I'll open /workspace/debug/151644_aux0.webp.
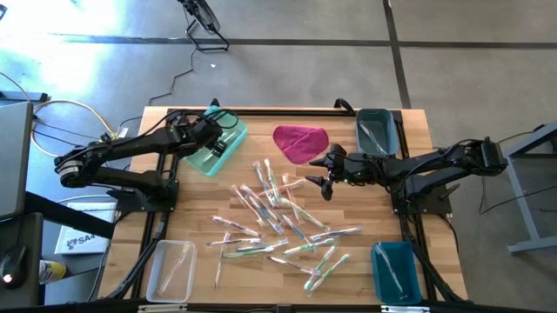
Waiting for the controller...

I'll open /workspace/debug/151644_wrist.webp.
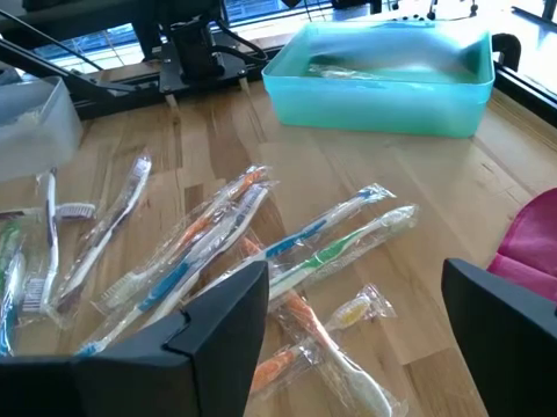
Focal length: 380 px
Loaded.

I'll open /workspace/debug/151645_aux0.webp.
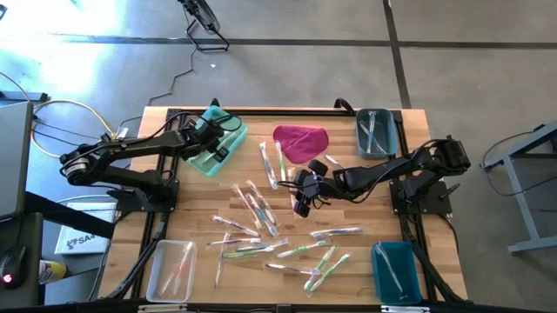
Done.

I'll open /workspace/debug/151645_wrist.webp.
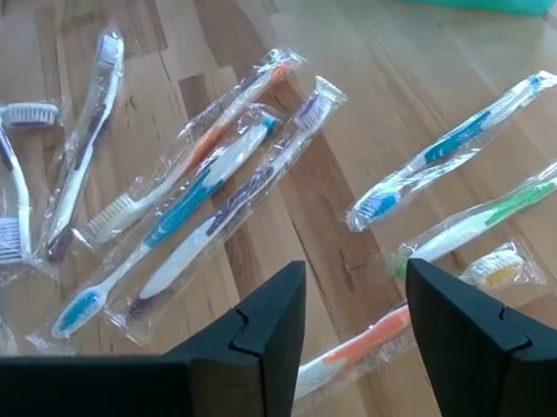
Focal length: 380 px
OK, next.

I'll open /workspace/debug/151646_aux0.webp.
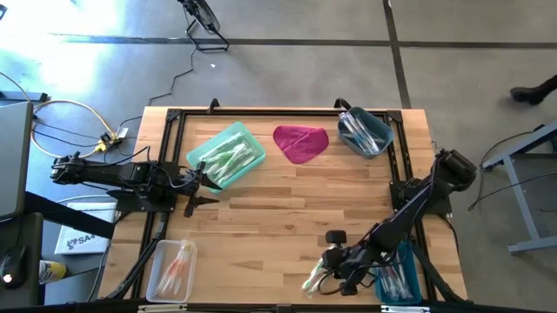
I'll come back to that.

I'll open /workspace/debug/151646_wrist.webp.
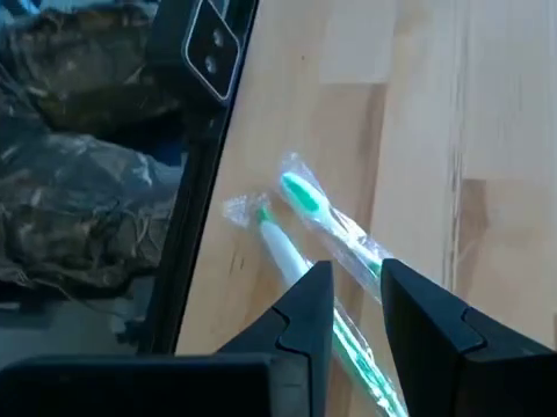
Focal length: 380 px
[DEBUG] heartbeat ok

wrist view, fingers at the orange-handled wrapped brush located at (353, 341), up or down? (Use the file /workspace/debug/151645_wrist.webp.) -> I'd say down.
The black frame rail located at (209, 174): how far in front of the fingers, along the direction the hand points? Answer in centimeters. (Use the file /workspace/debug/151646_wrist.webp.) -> Approximately 11.8 cm.
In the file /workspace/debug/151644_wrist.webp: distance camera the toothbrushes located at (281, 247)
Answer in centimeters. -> I'd estimate 31.4 cm.
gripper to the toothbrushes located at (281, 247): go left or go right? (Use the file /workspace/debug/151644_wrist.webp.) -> That's left.
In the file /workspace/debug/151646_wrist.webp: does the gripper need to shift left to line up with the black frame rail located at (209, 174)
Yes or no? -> yes
